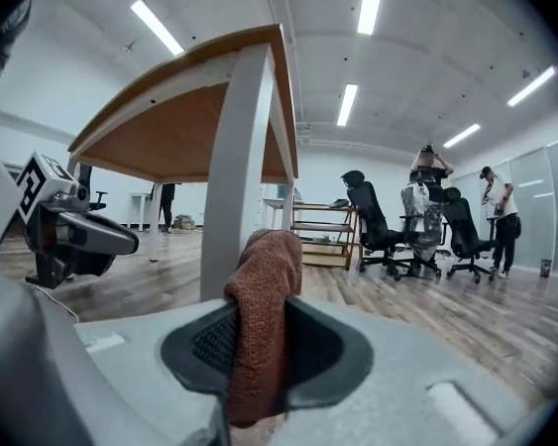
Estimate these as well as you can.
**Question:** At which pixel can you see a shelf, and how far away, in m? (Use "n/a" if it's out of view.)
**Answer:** (x=323, y=228), 1.51 meters

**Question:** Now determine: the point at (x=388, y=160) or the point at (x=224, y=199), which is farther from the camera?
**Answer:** point at (x=388, y=160)

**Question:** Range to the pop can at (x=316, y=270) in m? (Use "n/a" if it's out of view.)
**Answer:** n/a

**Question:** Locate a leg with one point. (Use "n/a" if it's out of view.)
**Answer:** (x=239, y=163)

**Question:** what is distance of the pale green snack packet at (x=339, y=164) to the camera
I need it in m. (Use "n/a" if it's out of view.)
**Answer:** n/a

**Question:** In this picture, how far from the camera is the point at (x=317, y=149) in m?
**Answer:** 4.16

